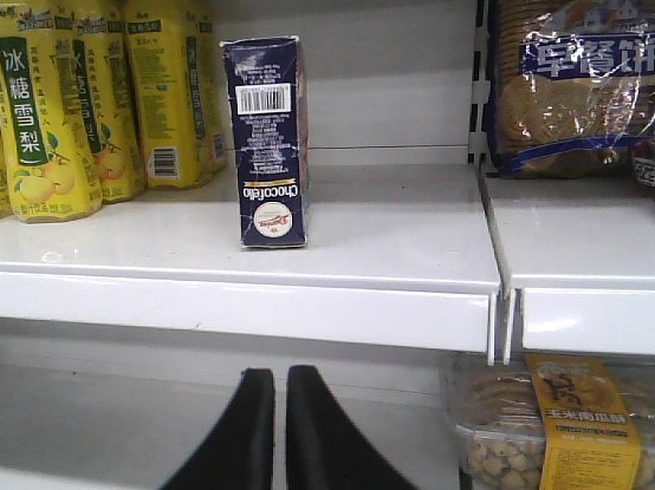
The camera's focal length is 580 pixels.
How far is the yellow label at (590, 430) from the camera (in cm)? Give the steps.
Physical size: about 7.5 cm
Endpoints: (547, 434), (634, 427)
Size in pixels = sqrt((634 - 547)^2 + (434 - 427)^2) = 87 px
Depth = focal length * physical size / size in pixels = 580 * 7.5 / 87 = 50.0 cm
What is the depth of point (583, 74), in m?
0.462
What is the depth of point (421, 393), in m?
0.702
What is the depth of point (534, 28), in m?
0.477
